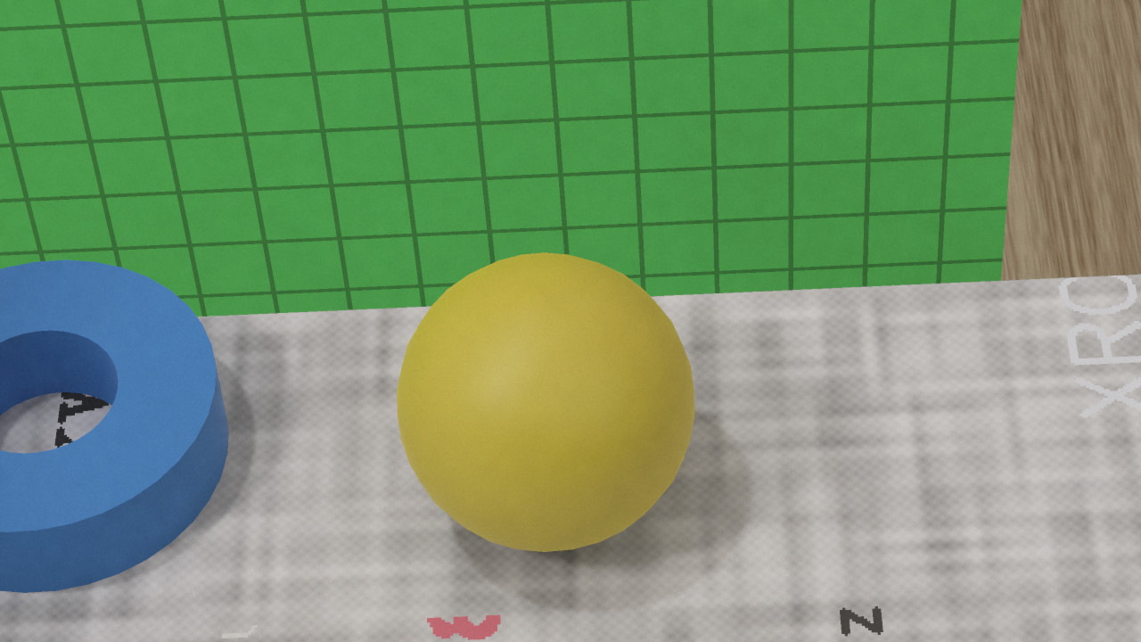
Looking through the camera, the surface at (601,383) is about 56.3 cm away.
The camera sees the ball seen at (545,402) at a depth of 56.0 cm.
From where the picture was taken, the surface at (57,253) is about 114.0 cm away.
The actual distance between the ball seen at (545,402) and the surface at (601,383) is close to 1.1 cm.
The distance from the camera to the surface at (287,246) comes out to 113.9 cm.
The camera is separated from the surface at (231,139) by 109.8 cm.
